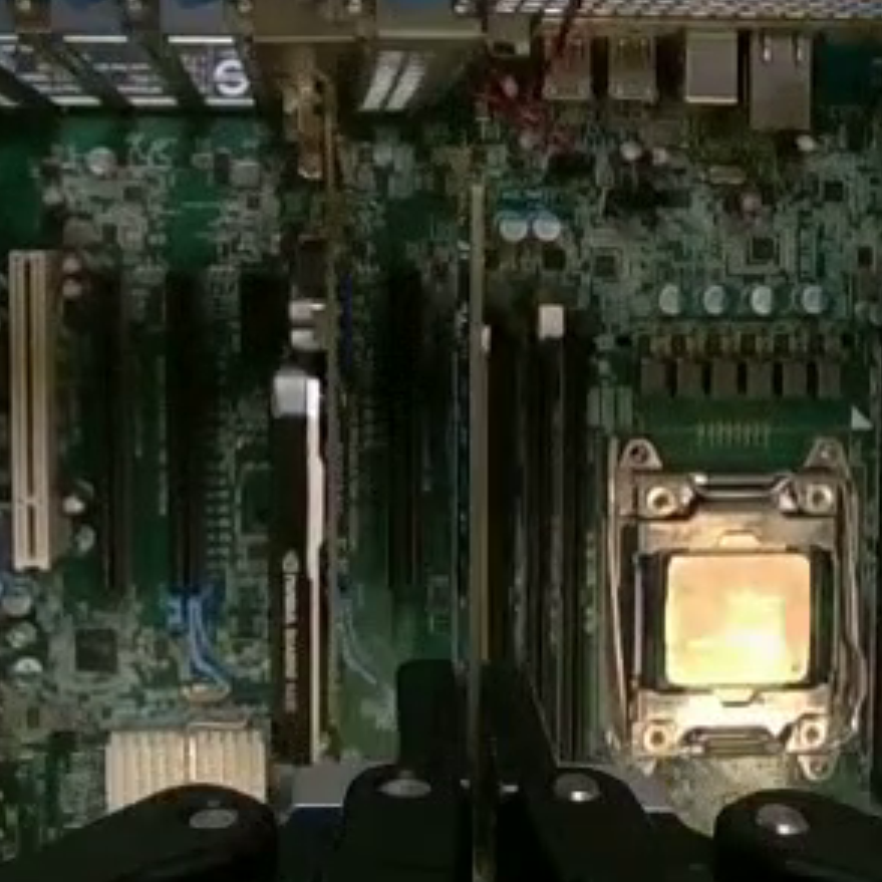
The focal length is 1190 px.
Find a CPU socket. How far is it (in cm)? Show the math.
Location: (732, 576)
Endpoints: (736, 474), (736, 754)
Apparent size = 754 - 474 = 280 px
Real size ≈ 8.2 cm
Distance from the camera = focal length * real size / apparent size = 1190 * 8.2 / 280 = 34.9 cm
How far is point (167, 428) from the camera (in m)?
0.326
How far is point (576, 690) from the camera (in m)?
0.340
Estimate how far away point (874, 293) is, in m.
0.343
